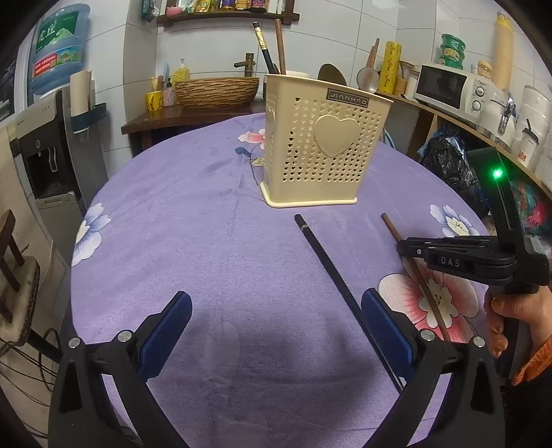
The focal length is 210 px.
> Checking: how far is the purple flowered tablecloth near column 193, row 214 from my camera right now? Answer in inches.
roughly 9.1in
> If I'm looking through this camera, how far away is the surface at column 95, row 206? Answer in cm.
roughly 22.1cm
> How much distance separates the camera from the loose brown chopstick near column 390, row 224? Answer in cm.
roughly 25.4cm
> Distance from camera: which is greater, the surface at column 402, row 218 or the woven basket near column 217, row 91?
the woven basket near column 217, row 91
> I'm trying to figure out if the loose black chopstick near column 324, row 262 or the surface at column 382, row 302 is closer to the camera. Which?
the surface at column 382, row 302
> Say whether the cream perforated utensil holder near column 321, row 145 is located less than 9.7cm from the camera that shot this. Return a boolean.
false
